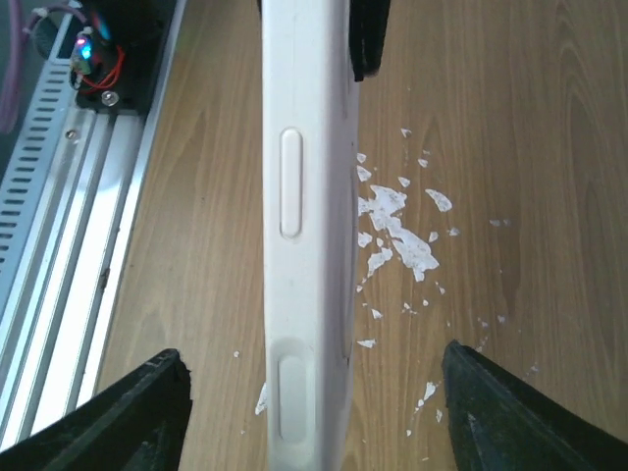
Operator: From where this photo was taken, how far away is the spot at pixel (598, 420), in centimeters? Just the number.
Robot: 29.0
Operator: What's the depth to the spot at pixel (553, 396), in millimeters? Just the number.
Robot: 295
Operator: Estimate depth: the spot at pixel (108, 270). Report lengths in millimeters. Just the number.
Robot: 327
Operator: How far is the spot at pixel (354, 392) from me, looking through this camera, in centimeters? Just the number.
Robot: 29.6
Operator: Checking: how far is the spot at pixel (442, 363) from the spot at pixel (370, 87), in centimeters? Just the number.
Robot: 26.6
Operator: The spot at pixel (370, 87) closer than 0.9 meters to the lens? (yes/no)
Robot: yes
